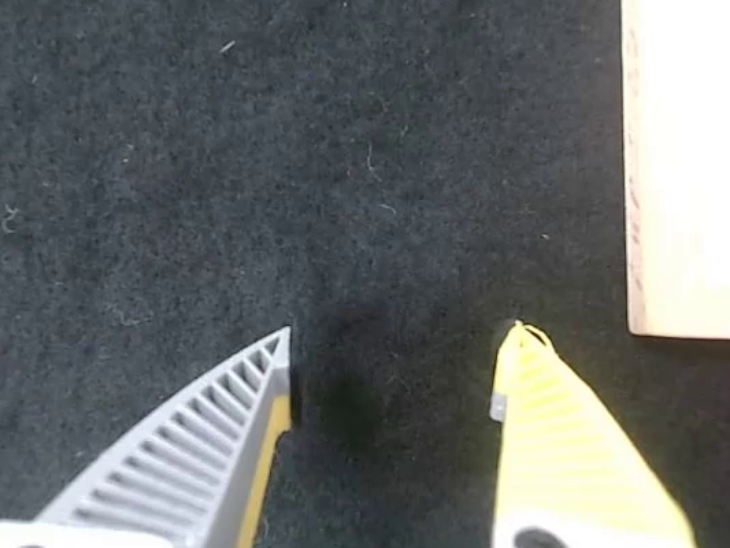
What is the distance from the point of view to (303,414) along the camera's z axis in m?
0.137

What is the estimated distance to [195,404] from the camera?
10.3 cm

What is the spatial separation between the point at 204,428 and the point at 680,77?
4.58 inches

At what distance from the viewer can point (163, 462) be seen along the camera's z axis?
0.090 metres

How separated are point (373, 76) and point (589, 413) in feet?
0.268

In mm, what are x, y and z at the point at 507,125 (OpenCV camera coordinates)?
(31, -32, 136)

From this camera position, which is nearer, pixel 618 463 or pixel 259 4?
pixel 618 463

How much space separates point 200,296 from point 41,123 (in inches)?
2.20

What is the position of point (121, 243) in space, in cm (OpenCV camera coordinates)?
(-5.6, -0.7, 14.0)

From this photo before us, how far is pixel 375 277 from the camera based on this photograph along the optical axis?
0.450ft

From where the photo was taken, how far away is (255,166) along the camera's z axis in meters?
0.138

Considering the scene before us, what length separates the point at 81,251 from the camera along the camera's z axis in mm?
140

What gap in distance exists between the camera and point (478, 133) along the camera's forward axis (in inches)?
5.37

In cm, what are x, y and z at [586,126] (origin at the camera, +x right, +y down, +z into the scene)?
(4.7, -3.1, 13.6)

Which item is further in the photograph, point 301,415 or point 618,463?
point 301,415

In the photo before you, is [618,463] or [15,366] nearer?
[618,463]

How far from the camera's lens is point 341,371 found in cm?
13.7

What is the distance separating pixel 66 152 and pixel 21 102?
0.017 metres

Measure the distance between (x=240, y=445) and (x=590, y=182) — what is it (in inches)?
3.57

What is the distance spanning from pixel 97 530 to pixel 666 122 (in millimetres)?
127

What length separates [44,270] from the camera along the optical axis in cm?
14.0
